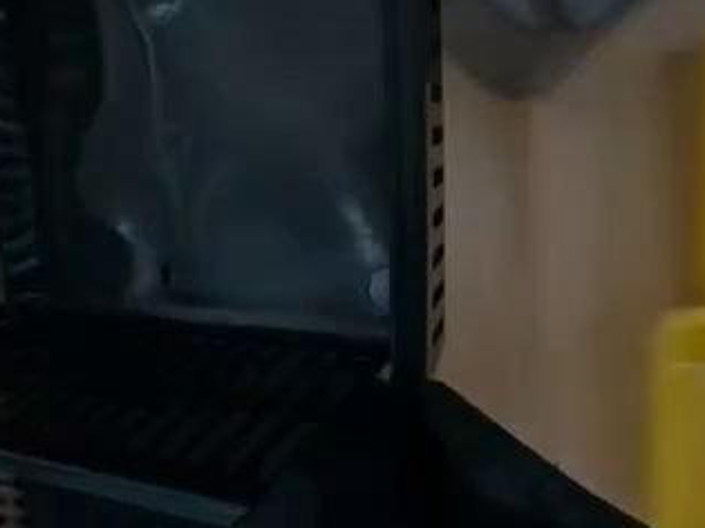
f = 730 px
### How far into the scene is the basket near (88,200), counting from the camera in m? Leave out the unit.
0.175

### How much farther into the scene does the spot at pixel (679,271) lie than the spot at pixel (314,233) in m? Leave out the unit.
0.106

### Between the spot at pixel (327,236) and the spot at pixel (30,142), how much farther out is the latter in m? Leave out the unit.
0.028

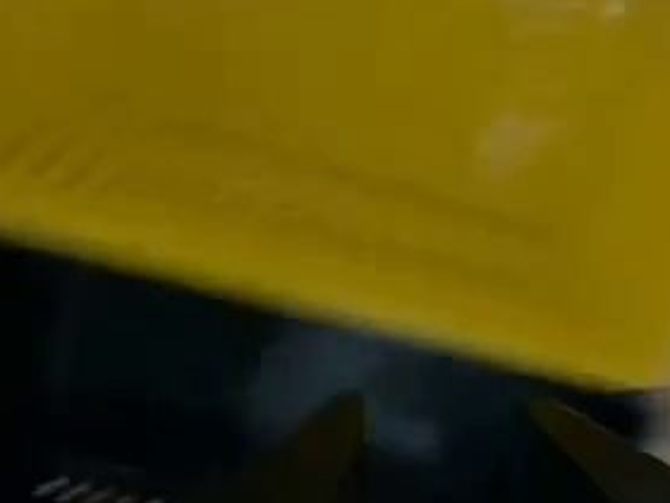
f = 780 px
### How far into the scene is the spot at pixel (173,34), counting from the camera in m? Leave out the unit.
0.202

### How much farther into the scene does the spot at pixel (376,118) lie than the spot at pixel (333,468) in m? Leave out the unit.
0.133

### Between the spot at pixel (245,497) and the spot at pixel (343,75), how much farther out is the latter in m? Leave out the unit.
0.137

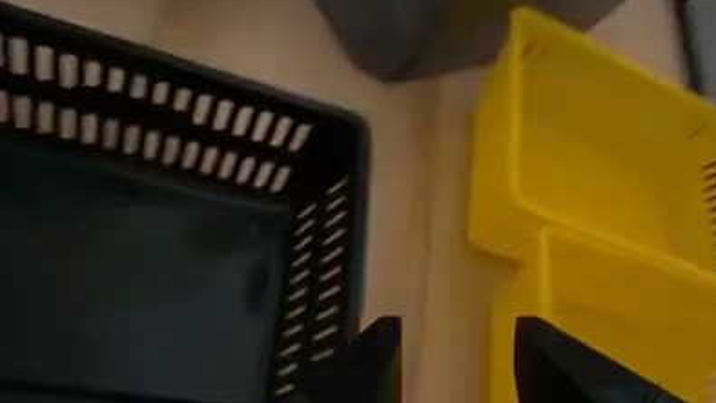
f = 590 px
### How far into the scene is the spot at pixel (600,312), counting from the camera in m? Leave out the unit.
0.278

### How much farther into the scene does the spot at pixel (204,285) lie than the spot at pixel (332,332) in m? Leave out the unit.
0.038

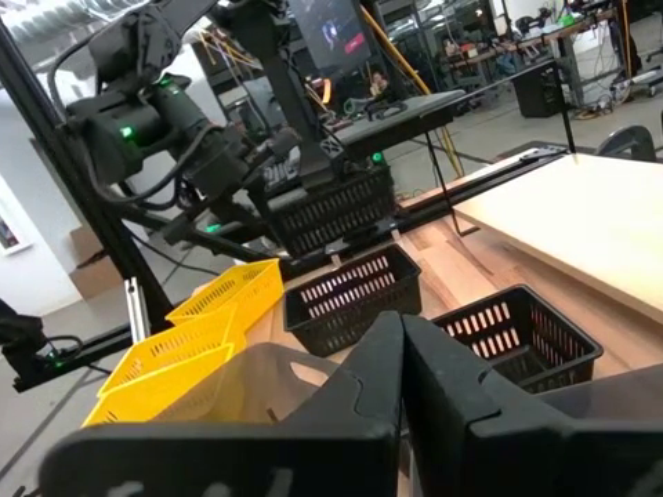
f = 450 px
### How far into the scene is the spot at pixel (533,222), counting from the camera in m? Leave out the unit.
0.481

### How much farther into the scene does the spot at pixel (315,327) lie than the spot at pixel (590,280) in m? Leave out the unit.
0.118

